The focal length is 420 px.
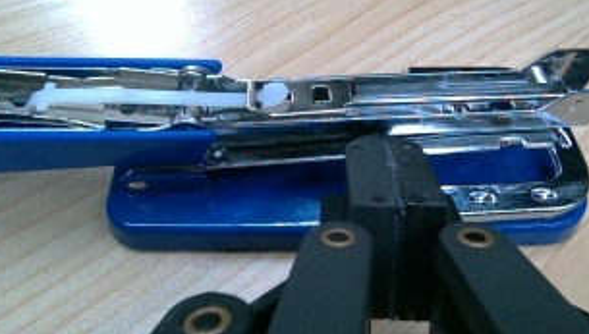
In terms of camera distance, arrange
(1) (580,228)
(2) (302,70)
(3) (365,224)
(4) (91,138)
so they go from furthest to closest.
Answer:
(2) (302,70) → (1) (580,228) → (4) (91,138) → (3) (365,224)

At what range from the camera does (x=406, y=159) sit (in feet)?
0.267

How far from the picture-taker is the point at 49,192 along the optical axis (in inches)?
4.91

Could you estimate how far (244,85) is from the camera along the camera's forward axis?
10.5 cm

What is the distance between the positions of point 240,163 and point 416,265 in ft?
0.168

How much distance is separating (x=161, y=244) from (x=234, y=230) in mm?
20

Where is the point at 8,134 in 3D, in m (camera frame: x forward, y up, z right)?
(0.094, 0.007, -0.060)

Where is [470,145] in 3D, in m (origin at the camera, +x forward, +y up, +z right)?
(0.106, 0.006, 0.047)

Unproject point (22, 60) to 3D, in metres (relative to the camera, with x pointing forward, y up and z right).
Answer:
(0.107, 0.026, -0.065)

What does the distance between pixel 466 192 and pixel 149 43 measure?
12.4 cm

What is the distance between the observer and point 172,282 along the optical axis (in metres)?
0.109

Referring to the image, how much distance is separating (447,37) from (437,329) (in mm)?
129

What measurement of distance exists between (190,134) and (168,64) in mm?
23

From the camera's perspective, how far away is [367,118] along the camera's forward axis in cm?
10.0

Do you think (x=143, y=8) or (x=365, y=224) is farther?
(x=143, y=8)

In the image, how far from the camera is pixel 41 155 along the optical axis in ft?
0.322

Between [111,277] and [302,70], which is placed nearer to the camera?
[111,277]

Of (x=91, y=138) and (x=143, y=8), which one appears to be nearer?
(x=91, y=138)

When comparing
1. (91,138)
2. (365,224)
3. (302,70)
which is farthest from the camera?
(302,70)

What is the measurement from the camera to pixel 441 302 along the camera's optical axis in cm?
6.9

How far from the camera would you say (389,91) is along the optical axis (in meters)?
0.105

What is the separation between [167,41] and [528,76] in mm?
124

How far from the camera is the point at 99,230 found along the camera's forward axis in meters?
0.118
